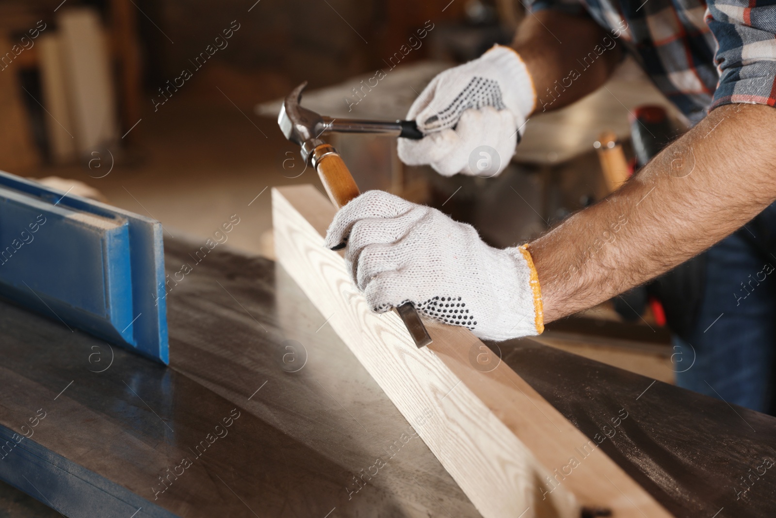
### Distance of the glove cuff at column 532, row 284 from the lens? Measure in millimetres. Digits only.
722

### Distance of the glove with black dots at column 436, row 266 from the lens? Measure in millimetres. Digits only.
683

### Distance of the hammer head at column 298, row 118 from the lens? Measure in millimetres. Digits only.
814

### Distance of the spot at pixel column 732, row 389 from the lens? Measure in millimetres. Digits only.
1011

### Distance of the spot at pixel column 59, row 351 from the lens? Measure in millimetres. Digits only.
792

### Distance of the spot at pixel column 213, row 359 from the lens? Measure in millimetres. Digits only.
795

